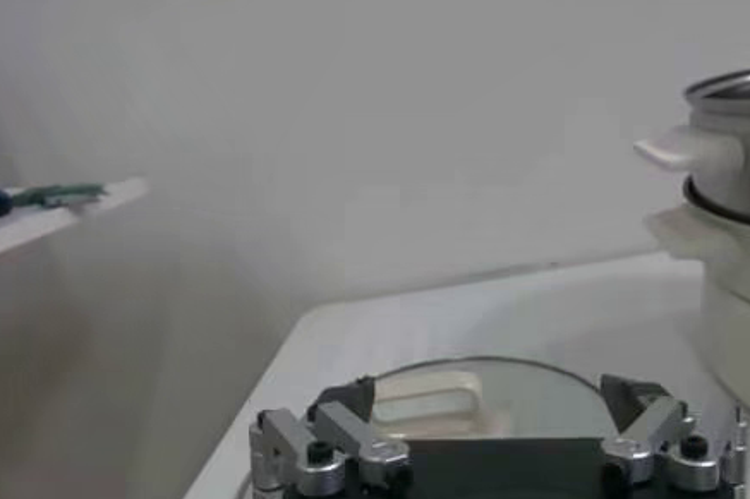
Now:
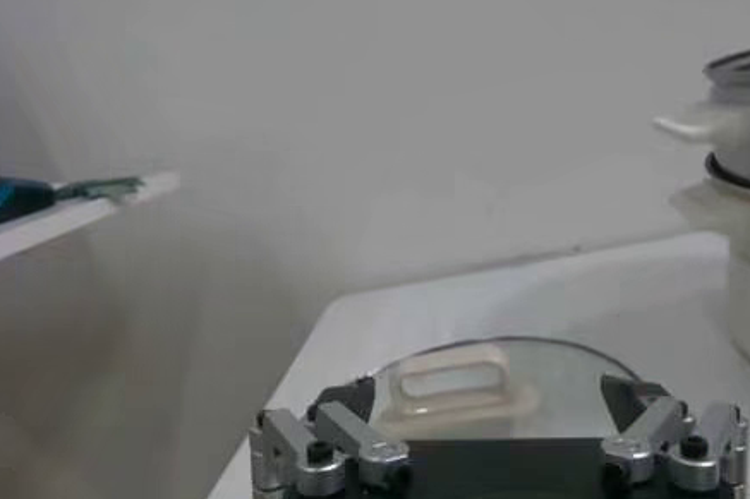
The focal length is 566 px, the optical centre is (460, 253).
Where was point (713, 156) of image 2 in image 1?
[690, 181]
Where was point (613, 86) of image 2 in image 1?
[593, 102]
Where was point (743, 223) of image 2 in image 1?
[719, 252]
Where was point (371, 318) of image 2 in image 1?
[344, 332]
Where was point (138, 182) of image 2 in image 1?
[100, 191]
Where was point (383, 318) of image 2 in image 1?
[356, 332]
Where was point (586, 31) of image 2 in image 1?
[566, 46]
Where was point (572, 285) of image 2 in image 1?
[548, 302]
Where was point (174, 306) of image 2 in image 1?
[140, 315]
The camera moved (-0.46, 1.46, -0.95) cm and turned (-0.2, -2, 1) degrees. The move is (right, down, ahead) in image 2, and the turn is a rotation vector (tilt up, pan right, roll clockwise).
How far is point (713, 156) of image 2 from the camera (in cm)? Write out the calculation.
Match in image 1: (690, 181)
Lens distortion: small
Corrected for the turn = (690, 181) rotated by (0.2, 2, -1) degrees = (712, 174)
Shift in y = 174 − 156 = 18 px
Pixels from centre = 174 − 253 = -79 px
Depth = (focal length × move down − pixels from centre × move ahead) ÷ shift = (566 × 1.46 − (-79) × (-0.95)) ÷ 18 = (826.36 − 75.05) ÷ 18 = 751.31 ÷ 18 = 41.7 cm
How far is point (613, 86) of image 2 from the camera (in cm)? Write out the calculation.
Match in image 1: (593, 102)
Lens distortion: small
Corrected for the turn = (593, 102) rotated by (0.2, 2, -1) degrees = (611, 96)
Shift in y = 96 − 86 = 10 px
Pixels from centre = 96 − 253 = -157 px
Depth = (focal length × move down − pixels from centre × move ahead) ÷ shift = (566 × 1.46 − (-157) × (-0.95)) ÷ 10 = (826.36 − 149.15) ÷ 10 = 677.21 ÷ 10 = 67.7 cm
